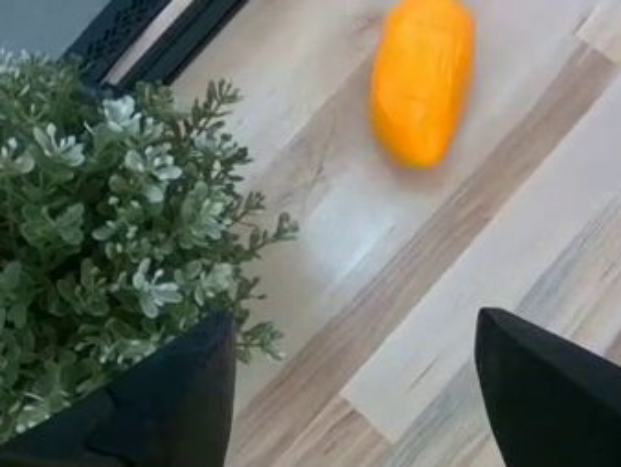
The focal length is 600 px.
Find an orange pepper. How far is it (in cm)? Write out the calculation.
Location: (425, 76)
Endpoints: (373, 73), (470, 84)
Size in the image = sqrt((470 - 373)^2 + (84 - 73)^2) = 98 px
Physical size ≈ 5.7 cm
Depth = focal length * physical size / size in the image = 600 * 5.7 / 98 = 34.9 cm
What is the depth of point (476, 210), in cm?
37.1
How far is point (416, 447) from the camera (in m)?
0.351
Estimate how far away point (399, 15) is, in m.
0.359
